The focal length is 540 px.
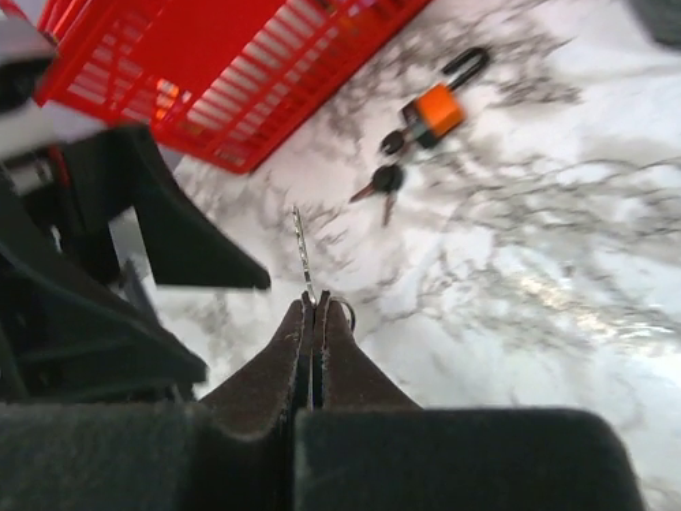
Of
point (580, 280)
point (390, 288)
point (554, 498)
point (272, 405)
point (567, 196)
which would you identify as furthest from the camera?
point (390, 288)

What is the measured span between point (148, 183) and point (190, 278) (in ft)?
0.20

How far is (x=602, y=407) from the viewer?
0.889 feet

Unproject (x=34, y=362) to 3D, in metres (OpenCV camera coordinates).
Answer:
(-0.128, 0.045, 0.224)

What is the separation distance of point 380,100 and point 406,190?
0.12 m

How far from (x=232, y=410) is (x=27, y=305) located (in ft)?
0.60

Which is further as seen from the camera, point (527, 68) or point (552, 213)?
point (527, 68)

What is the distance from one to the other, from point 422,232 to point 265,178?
9.89 inches

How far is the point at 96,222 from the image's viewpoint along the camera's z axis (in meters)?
0.27

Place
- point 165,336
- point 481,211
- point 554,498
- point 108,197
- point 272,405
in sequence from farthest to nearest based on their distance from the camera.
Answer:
1. point 481,211
2. point 108,197
3. point 165,336
4. point 272,405
5. point 554,498

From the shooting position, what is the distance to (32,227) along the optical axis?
0.21 m

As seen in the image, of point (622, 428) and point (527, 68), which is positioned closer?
point (622, 428)

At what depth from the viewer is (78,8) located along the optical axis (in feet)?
1.35

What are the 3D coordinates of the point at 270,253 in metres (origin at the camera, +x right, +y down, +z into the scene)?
(-0.068, -0.002, 0.530)

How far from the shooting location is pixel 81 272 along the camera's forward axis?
0.726 ft

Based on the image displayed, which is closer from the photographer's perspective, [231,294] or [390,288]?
[390,288]

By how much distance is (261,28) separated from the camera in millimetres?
474

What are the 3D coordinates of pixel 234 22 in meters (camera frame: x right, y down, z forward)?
(-0.093, -0.204, 0.462)

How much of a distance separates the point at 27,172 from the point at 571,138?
31.1 centimetres

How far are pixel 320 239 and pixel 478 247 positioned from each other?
0.17 m

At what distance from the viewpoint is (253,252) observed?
553 mm

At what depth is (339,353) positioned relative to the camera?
0.10m

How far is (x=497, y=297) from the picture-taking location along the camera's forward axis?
33.7 cm
